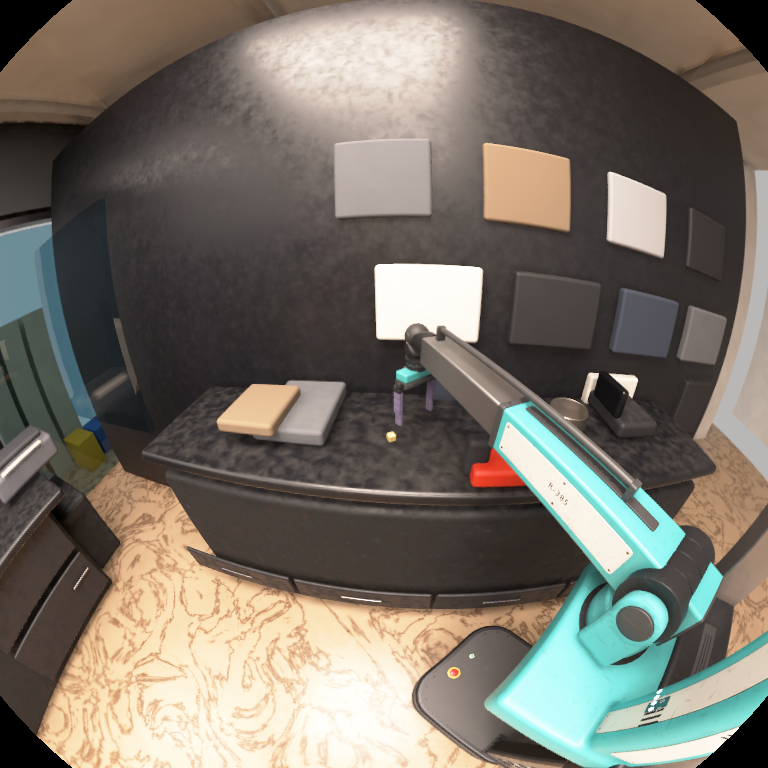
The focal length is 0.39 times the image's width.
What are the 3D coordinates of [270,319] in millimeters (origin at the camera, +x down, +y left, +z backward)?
(-264, 464, -1141)

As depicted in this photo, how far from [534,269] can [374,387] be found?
78.8cm

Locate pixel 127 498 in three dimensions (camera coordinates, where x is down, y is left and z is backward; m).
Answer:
(0.919, 2.058, -1.639)

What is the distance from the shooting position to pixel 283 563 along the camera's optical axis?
1.06 metres

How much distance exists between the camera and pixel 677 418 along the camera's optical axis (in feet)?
3.54

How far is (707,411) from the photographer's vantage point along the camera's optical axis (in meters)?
1.84

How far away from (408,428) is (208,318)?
3.265ft

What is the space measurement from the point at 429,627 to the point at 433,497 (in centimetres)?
92.8

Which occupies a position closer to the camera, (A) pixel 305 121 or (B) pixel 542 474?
(B) pixel 542 474

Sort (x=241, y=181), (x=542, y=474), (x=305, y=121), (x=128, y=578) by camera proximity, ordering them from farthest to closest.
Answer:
(x=128, y=578) → (x=241, y=181) → (x=305, y=121) → (x=542, y=474)

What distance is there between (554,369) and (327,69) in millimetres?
1515

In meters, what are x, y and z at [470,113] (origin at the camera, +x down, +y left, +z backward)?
(-0.944, -0.302, -0.705)

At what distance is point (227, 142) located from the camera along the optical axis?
2.627 ft

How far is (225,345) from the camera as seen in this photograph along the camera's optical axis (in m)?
1.22

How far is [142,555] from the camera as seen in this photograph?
4.089 feet

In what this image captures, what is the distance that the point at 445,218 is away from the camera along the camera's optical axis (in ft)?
2.97

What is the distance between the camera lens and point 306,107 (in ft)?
2.41

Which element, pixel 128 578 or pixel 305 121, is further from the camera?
pixel 128 578

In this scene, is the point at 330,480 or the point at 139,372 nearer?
the point at 330,480

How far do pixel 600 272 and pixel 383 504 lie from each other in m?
1.17

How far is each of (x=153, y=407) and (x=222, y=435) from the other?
3.209 ft

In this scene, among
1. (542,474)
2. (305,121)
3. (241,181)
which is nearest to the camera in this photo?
(542,474)

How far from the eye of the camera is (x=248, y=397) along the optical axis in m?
1.01
